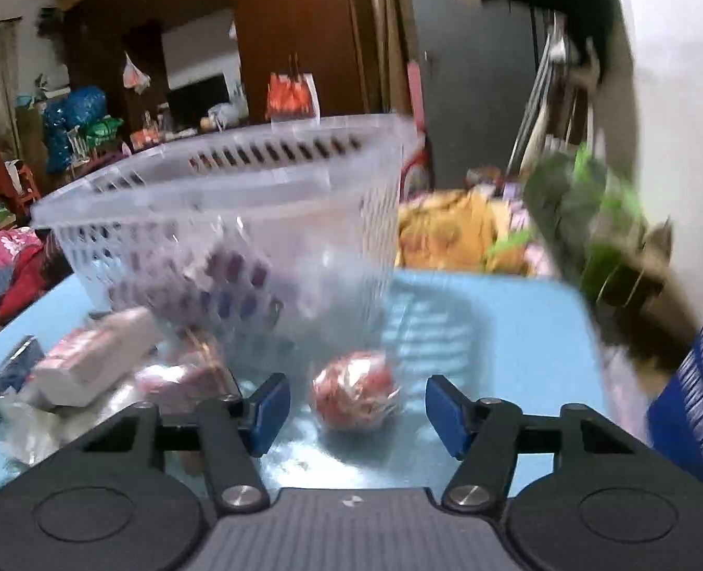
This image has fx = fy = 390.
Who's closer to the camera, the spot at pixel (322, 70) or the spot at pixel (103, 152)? The spot at pixel (322, 70) is in front.
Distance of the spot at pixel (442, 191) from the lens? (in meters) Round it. I'd estimate 2.6 meters.
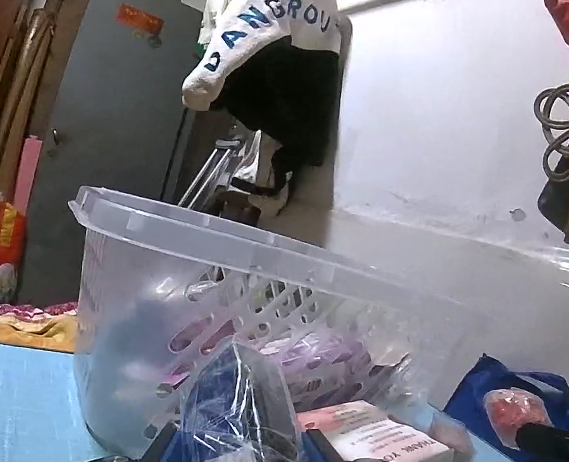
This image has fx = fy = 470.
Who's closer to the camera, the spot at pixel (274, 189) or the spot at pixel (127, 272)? The spot at pixel (127, 272) is in front.
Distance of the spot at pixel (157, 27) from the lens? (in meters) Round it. I'd estimate 2.6 meters.
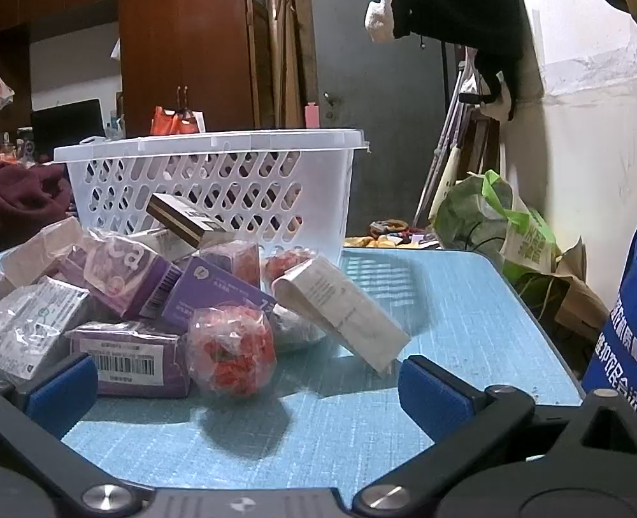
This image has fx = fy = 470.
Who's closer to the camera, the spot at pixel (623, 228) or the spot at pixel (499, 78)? The spot at pixel (623, 228) is in front.
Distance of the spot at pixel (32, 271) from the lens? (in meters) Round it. I'd estimate 0.3 meters.
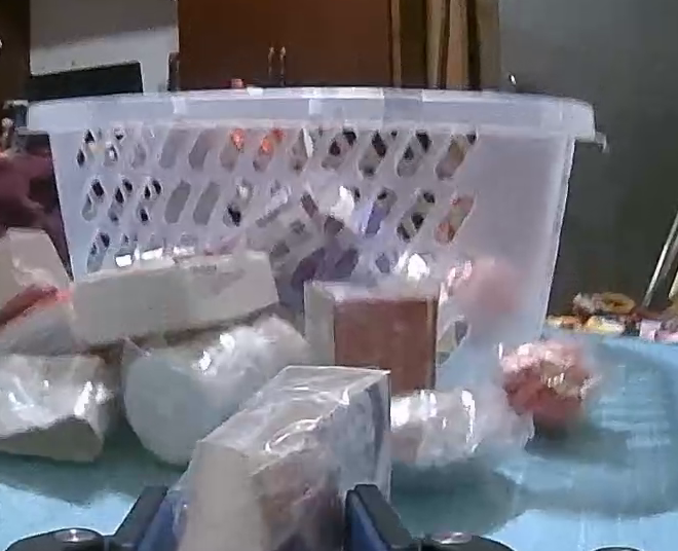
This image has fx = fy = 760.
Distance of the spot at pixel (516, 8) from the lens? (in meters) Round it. I'd estimate 2.6 meters.
